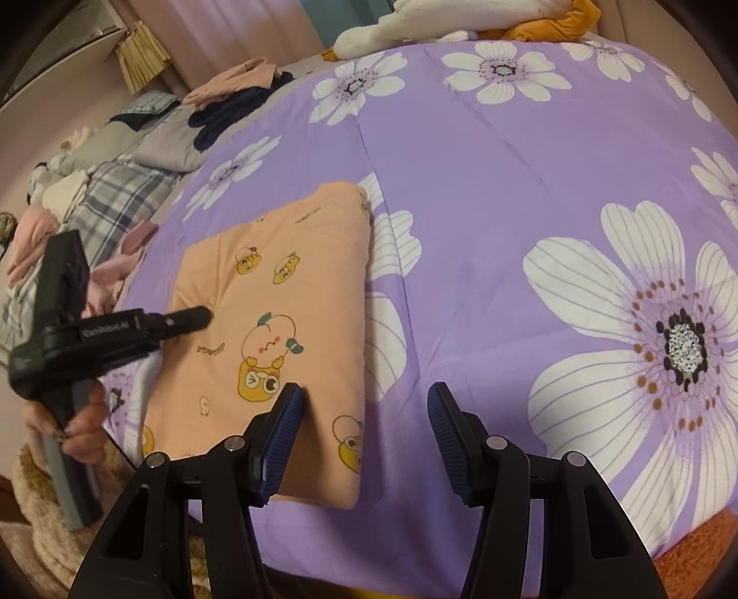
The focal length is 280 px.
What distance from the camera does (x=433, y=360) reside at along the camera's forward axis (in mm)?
150

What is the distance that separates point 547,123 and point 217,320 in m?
0.400

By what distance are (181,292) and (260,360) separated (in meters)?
0.132

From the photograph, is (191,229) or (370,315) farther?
(191,229)

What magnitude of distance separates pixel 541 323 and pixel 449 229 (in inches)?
3.77

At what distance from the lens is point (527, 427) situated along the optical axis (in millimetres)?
113

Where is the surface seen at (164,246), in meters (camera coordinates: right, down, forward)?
(-0.394, -0.135, 0.435)

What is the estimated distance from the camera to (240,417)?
0.456ft

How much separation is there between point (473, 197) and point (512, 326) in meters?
0.118

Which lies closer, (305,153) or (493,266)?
(493,266)

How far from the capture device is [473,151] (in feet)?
0.780

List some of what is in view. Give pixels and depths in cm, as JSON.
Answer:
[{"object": "peach printed garment", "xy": [286, 322], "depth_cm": 15.4}, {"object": "purple floral bedspread", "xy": [507, 208], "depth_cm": 18.6}]

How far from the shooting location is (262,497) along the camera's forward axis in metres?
0.063

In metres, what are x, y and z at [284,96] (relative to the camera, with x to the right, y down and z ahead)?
(-0.204, -0.536, 0.517)

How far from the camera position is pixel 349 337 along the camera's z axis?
14.5 cm

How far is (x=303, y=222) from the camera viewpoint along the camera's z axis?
0.201 meters

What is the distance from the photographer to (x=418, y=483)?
11.8 cm

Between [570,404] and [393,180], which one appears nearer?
[570,404]
